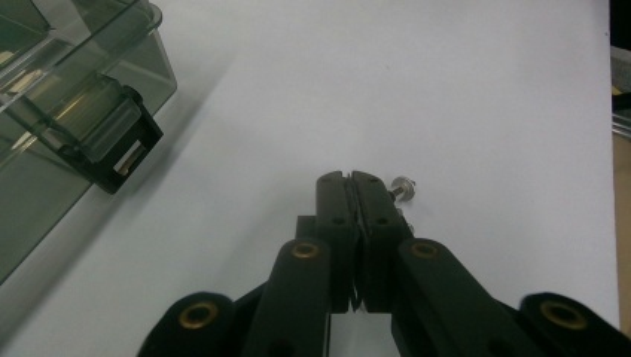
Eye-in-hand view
more distant: point x=107, y=39 or the small silver screw located at x=402, y=185: The small silver screw located at x=402, y=185.
d(point x=472, y=183, the small silver screw located at x=402, y=185): 3.3 cm.
point x=466, y=207 observed depth: 12.1 cm.
depth at point x=60, y=241: 10.0 cm.
estimated depth of point x=472, y=183: 12.6 cm.
distance camera to point x=588, y=204: 12.7 cm.
